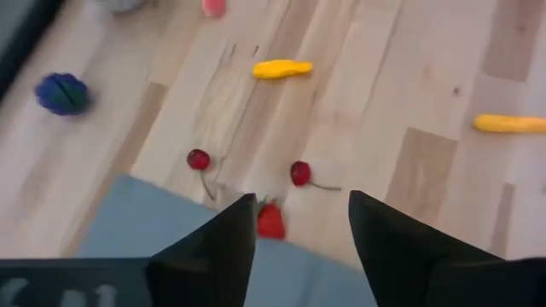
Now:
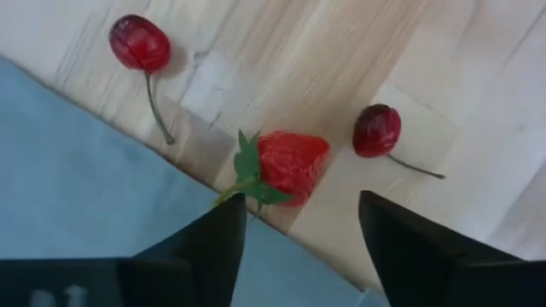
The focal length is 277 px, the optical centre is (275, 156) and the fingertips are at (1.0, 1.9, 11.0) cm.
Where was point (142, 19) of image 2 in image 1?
[199, 150]
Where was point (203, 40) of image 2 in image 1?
[223, 153]
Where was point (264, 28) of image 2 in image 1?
[247, 143]
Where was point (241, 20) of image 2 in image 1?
[237, 142]
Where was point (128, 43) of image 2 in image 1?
[193, 160]
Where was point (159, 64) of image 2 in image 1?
[206, 166]
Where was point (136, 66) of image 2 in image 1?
[196, 168]
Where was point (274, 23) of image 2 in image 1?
[251, 140]
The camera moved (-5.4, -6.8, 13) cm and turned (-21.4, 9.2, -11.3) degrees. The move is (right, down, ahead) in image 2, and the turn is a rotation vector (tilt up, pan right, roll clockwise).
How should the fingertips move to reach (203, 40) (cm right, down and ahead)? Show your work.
Same point in image 1: (223, 153)
Lens distortion: small
Corrected for the turn = (223, 153) rotated by (21.4, -9.2, 11.3) degrees = (181, 25)
Disparity in x = 181 − 203 = -22 px
Pixels from centre = 181 − 275 = -94 px
Depth = (focal length × move right − pixels from centre × move ahead) ÷ disparity = (277 × (-5.4) − (-94) × 13) ÷ (-22) = (-1495.8 − (-1222)) ÷ (-22) = -273.8 ÷ (-22) = 12.4 cm
Right of the camera = (x − centre x) × depth ÷ focal length = (203 − 275) × 12.4 ÷ 277 = -3.2 cm
Down from the camera = (y − centre y) × depth ÷ focal length = (40 − 156) × 12.4 ÷ 277 = -5.2 cm
Offset = (right, down, depth) − fingertips = (-3.2, -5.2, 12.4) − (1.0, 1.9, 11.0) = (-4.2, -7.1, 1.4) cm
Would closing now pinch that exact spot? no
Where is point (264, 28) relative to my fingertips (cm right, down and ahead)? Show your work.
Same point in image 1: (247, 143)
Lens distortion: small
Corrected for the turn = (247, 143) rotated by (21.4, -9.2, 11.3) degrees = (210, 19)
Disparity in x = 210 − 264 = -54 px
Pixels from centre = 210 − 275 = -65 px
Depth = (focal length × move right − pixels from centre × move ahead) ÷ disparity = (277 × (-5.4) − (-65) × 13) ÷ (-54) = (-1495.8 − (-845)) ÷ (-54) = -650.8 ÷ (-54) = 12.1 cm
Right of the camera = (x − centre x) × depth ÷ focal length = (264 − 275) × 12.1 ÷ 277 = -0.5 cm
Down from the camera = (y − centre y) × depth ÷ focal length = (28 − 156) × 12.1 ÷ 277 = -5.6 cm
Offset = (right, down, depth) − fingertips = (-0.5, -5.6, 12.1) − (1.0, 1.9, 11.0) = (-1.5, -7.5, 1.1) cm
Would closing now pinch that exact spot? no
